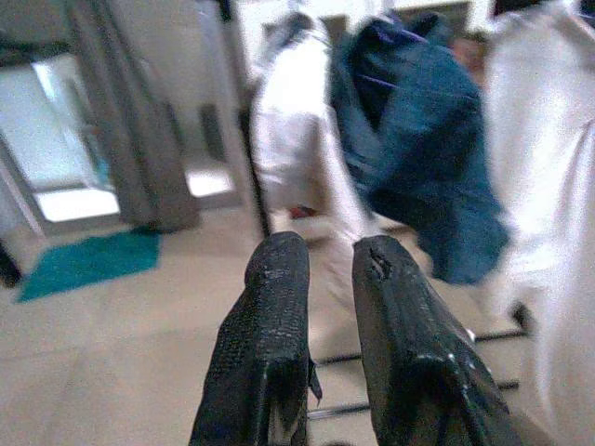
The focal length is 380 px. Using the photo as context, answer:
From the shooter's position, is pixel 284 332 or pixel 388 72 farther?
pixel 388 72

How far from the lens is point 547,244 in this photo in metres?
0.667

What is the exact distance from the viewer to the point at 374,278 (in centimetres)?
7.6

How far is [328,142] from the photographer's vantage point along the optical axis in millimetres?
432

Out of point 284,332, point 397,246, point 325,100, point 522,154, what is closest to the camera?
point 284,332

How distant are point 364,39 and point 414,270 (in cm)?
55.6

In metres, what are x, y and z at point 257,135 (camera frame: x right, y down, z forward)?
(-0.052, -0.105, 0.459)

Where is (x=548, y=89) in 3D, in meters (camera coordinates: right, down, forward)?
(0.391, -0.208, 0.591)

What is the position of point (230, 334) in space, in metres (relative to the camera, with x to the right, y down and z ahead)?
(-0.012, 0.019, 0.065)

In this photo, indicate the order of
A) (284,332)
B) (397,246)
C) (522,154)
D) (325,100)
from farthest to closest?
(522,154) → (325,100) → (397,246) → (284,332)

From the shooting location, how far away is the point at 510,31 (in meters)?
0.595

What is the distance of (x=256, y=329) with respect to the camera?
0.205 ft

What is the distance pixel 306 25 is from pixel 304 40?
0.102ft

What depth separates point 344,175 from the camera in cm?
44.9

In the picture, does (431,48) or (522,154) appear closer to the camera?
(431,48)

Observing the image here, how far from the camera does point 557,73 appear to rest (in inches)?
22.78

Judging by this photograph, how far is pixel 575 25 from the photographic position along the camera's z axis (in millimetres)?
542

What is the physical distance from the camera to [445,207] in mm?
527

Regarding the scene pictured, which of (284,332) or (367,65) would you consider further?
(367,65)

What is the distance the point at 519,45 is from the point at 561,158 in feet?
0.634

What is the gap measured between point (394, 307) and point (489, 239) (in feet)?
1.553

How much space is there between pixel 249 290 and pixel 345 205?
0.384 metres

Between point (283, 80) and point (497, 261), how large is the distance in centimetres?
35.5
